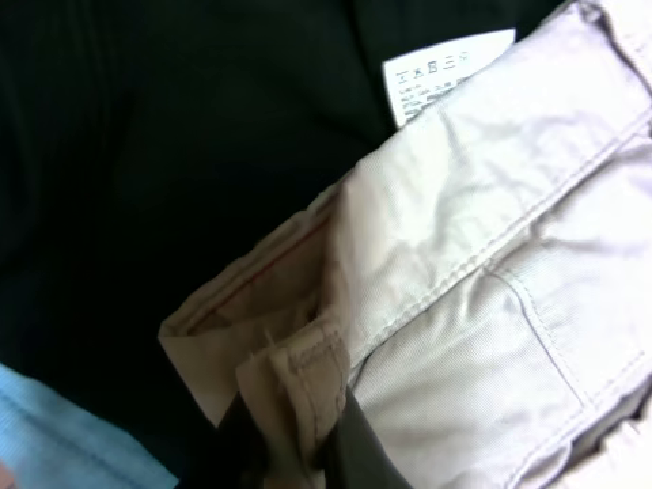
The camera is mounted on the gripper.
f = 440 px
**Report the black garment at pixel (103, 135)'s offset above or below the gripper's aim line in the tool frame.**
Move 5.3 centimetres up.

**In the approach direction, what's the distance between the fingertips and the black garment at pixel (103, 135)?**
I'd say 2.3 centimetres.

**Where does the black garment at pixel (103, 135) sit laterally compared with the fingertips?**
Roughly 4.0 centimetres left.

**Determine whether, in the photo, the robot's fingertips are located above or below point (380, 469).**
In the photo, the robot's fingertips are above point (380, 469).

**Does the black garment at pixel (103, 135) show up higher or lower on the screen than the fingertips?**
In the picture, the black garment at pixel (103, 135) appears higher than the fingertips.

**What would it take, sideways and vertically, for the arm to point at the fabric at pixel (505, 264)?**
5.1 centimetres right and 2.3 centimetres up.

